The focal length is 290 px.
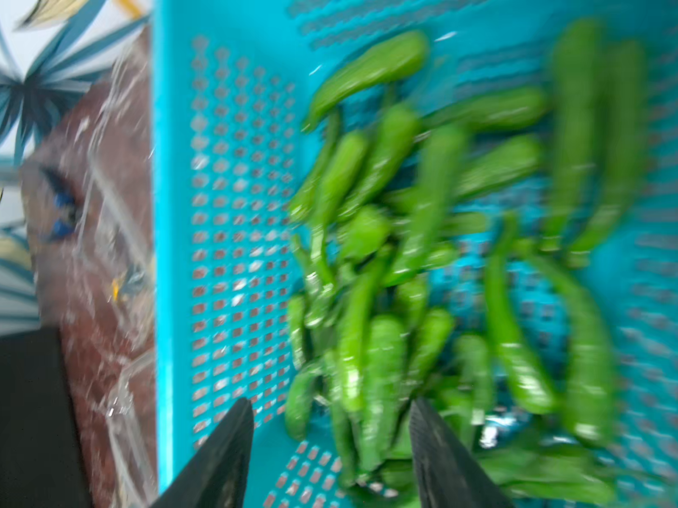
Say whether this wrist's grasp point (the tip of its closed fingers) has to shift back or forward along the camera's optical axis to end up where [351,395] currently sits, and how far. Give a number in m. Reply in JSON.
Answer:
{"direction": "forward", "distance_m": 0.077}

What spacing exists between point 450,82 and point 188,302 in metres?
0.214

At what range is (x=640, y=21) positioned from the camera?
14.2cm

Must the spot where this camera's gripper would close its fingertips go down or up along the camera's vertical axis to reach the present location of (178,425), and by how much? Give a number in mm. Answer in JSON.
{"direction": "down", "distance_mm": 51}

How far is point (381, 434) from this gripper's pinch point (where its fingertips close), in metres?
0.096

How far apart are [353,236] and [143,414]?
0.401 m

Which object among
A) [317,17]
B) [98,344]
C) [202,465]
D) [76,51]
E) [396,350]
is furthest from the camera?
[98,344]

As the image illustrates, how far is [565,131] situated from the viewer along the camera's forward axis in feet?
0.500

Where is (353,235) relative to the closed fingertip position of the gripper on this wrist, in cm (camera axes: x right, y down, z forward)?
(1.2, -6.1, 9.7)

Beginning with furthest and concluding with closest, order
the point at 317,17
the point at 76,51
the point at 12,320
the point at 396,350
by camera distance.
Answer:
the point at 12,320 → the point at 76,51 → the point at 317,17 → the point at 396,350

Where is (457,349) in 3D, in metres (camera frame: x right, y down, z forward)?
(0.072, 0.054, 0.176)

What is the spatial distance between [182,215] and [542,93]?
215 mm

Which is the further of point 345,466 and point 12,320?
point 12,320

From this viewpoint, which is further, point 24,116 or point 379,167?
point 24,116

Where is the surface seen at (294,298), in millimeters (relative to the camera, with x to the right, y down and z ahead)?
(-37, 33, 233)

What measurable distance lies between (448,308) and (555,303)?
0.057 metres

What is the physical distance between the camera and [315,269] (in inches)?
8.49

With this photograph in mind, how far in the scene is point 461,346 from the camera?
0.571 feet

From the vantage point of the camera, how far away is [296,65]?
227 mm

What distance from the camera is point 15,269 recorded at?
577 mm

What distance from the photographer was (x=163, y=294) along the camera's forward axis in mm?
171

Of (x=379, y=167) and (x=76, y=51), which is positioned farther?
(x=76, y=51)

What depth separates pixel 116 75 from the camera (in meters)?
0.365

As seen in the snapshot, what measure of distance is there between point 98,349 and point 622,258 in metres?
0.611

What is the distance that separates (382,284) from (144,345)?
35.3 centimetres

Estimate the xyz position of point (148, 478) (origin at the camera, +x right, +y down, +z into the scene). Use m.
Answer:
(-0.264, 0.289, 0.389)

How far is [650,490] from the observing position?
0.502 feet
